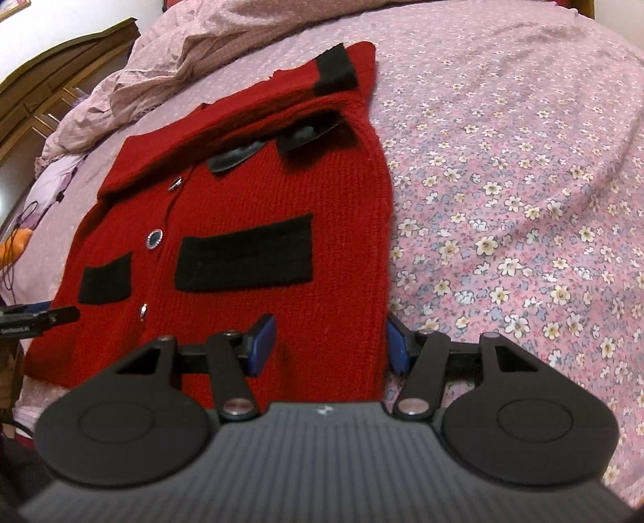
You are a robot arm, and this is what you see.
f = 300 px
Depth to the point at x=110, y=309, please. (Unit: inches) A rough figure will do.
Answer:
The camera is 10 inches from the point at x=110, y=309.
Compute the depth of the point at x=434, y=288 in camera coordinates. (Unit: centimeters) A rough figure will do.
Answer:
It's 15 centimeters away.
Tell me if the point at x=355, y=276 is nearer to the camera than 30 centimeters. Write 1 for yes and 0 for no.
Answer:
1
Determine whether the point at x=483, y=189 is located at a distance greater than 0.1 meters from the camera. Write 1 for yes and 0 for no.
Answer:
1
